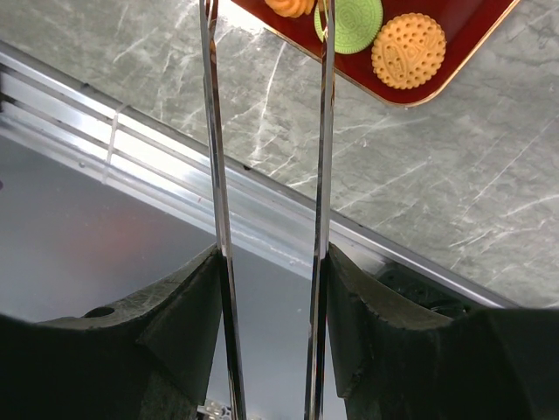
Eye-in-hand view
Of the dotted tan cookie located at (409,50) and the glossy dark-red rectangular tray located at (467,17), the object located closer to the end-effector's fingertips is the dotted tan cookie.
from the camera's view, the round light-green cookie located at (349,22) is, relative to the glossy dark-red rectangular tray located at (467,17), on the left.
